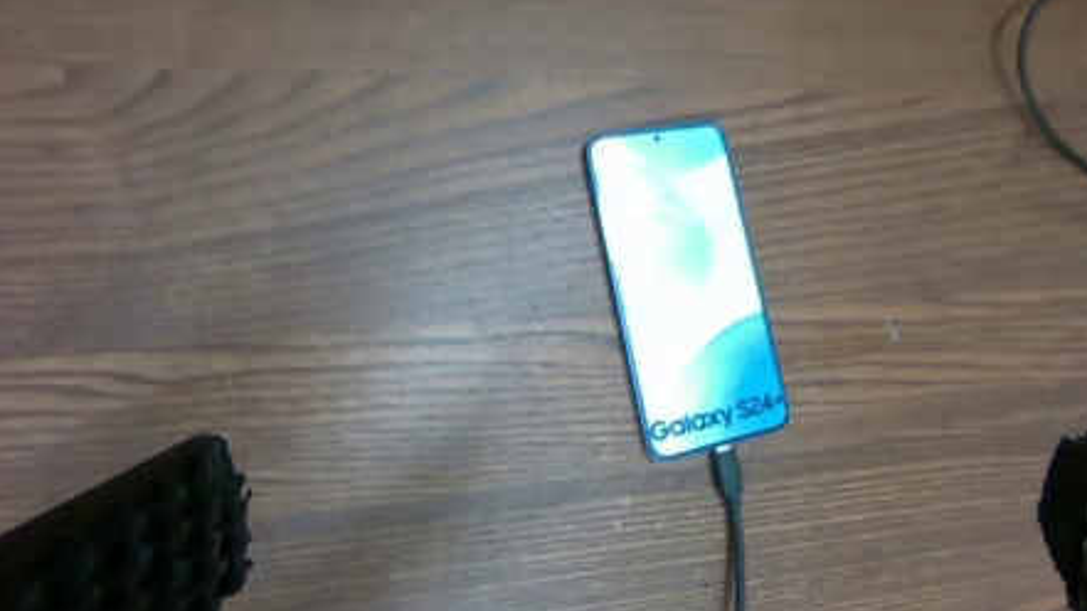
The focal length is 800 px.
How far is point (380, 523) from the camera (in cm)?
33.4
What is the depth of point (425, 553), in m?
0.337
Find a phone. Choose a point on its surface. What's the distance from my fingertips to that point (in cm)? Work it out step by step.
Where the fingertips would meet: at (620, 482), depth ≈ 9.5 cm
Phone: at (661, 173), depth ≈ 39.8 cm
Forward = object depth − fingertip depth = 39.8 − 9.5 = 30.3 cm
Right of the fingertips ≈ 1.8 cm
Down from the fingertips ≈ -4.6 cm
Distance = √(forward² + right² + down²) = √(30.3² + 1.8² + (-4.6)²) = 30.7 cm
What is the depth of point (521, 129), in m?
0.391
